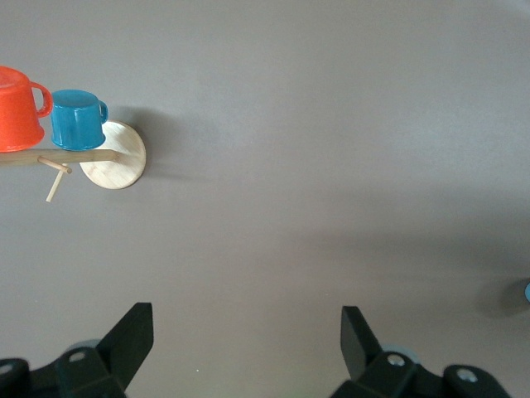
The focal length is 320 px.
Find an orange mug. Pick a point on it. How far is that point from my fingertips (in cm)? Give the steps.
Where the fingertips would meet: at (247, 324), depth ≈ 16.4 cm
Orange mug: at (21, 130), depth ≈ 34.3 cm
Forward = object depth - fingertip depth = 34.3 - 16.4 = 17.9 cm
Right of the fingertips ≈ -25.6 cm
Down from the fingertips ≈ -14.0 cm
Straight-line distance = √(forward² + right² + down²) = √(17.9² + (-25.6)² + (-14.0)²) = 34.2 cm
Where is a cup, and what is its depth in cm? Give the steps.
Position in the image: (79, 114)
Edge pixels: (79, 90), (79, 150)
Apparent size = 150 - 90 = 60 px
True size ≈ 9.0 cm
Distance from the camera = focal length × true size / apparent size = 320 × 9.0 / 60 = 48.0 cm
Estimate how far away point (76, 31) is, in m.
0.587
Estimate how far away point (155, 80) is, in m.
0.595
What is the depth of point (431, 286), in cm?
63.5
